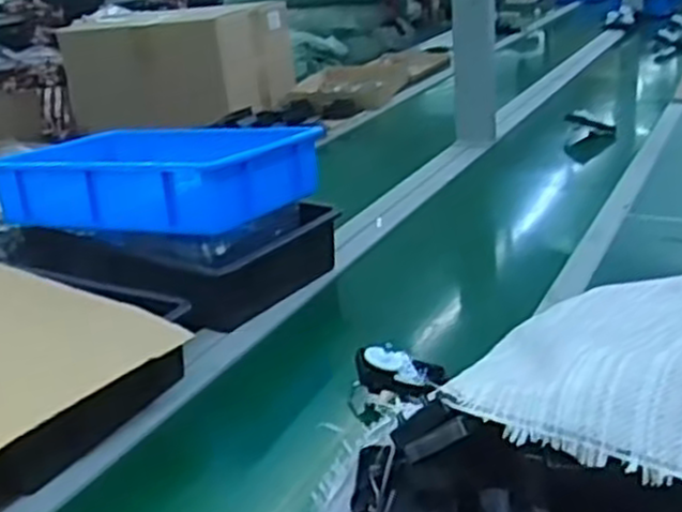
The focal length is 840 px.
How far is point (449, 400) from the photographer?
0.662 metres

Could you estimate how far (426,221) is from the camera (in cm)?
165.9

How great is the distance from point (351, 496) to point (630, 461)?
0.729 ft

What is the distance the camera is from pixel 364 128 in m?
2.031

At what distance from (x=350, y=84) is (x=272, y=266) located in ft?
3.991

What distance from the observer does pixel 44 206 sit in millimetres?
1103

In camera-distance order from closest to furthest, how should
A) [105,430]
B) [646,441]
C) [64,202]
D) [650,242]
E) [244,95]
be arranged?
[646,441]
[105,430]
[64,202]
[650,242]
[244,95]

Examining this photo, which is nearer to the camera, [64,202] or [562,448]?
[562,448]

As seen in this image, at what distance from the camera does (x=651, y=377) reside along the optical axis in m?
0.588

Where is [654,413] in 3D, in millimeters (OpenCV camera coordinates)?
(216, 109, 576)

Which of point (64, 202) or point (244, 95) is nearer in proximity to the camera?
point (64, 202)

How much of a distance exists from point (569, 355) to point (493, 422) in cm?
8.2

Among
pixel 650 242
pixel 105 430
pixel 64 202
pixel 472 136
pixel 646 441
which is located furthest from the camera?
pixel 472 136

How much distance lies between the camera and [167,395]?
2.954ft

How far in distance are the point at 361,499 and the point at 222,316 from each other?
0.438 metres

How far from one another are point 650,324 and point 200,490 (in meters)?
0.454

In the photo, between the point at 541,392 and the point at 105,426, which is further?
the point at 105,426

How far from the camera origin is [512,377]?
0.671 metres

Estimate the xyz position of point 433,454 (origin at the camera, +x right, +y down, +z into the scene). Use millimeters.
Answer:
(72, 155, 655)

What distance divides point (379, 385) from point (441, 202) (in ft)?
2.679

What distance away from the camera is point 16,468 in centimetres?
77.8

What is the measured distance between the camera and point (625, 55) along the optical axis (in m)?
2.669

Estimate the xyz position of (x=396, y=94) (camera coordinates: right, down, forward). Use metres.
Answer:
(0.142, -0.410, 2.128)
